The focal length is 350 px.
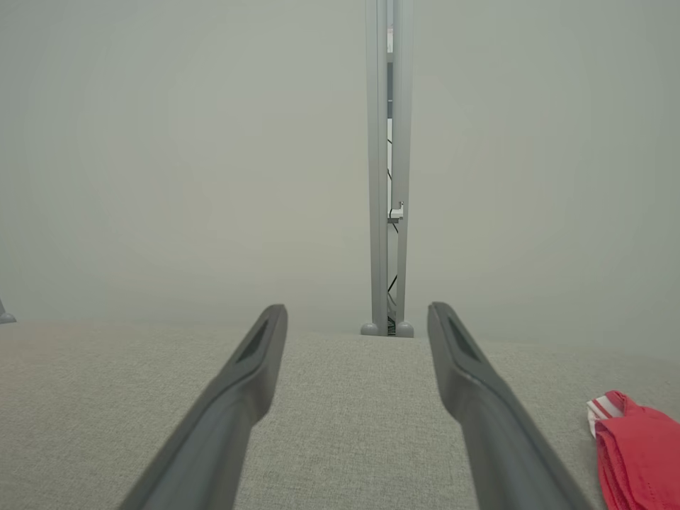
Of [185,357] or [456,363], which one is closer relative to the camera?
[456,363]

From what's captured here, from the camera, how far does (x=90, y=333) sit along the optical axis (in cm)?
50.4

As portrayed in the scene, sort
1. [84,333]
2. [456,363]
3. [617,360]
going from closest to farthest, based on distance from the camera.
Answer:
[456,363] < [617,360] < [84,333]

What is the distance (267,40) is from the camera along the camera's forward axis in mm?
628

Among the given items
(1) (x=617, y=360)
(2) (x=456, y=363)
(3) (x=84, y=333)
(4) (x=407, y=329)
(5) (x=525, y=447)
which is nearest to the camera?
(5) (x=525, y=447)

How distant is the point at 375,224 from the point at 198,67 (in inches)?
16.79

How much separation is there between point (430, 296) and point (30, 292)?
979 mm

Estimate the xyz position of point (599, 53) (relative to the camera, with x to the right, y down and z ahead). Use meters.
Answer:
(0.407, -0.316, 0.543)

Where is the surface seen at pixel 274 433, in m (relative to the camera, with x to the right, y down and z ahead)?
(-0.054, 0.147, 0.279)

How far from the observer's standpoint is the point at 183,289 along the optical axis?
799 mm

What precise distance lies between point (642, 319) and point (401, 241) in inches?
19.19

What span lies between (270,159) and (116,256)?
17.05 inches

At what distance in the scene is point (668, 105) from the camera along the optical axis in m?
0.539

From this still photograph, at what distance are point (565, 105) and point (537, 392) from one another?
1.599 ft

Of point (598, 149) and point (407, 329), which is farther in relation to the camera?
point (407, 329)

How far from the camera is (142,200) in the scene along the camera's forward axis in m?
0.755

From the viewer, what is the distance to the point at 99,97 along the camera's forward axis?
705 mm

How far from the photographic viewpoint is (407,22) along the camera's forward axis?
591mm

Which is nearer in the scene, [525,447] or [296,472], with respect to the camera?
[525,447]

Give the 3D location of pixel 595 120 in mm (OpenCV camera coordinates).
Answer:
(420, -221, 568)

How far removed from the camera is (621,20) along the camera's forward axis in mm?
524

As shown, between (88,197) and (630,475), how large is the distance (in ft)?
3.159

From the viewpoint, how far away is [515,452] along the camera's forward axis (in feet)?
0.187
